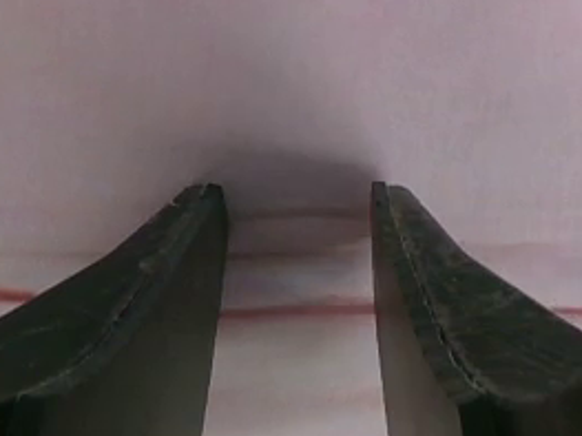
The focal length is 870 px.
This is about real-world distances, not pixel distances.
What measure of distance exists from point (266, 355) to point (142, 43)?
67mm

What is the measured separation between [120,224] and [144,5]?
40mm

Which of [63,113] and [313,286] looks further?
[313,286]

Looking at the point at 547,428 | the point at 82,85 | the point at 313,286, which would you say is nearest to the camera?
the point at 547,428

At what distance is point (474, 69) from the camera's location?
5.83 inches

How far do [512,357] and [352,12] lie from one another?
0.257ft

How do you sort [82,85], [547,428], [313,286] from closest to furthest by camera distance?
[547,428]
[82,85]
[313,286]

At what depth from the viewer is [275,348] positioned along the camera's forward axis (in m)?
0.171

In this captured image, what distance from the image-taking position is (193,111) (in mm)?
145

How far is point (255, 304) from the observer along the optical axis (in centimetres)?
16.6

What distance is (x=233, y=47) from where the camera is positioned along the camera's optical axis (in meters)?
0.140

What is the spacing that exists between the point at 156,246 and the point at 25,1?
0.156 ft

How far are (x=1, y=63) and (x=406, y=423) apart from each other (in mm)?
85

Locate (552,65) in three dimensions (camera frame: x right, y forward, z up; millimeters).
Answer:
(46, 150, 27)

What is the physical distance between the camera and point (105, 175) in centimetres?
14.8

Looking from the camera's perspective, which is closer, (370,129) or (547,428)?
(547,428)

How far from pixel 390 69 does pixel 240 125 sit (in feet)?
0.090

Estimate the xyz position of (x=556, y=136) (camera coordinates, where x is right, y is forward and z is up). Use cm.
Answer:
(4.9, 15.7, 1.5)

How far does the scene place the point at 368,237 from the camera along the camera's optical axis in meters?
0.162

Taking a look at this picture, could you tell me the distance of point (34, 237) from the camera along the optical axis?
151mm

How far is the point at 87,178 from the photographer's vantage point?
0.148 metres

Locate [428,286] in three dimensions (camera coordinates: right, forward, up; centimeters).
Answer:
(1.5, 9.7, -0.7)
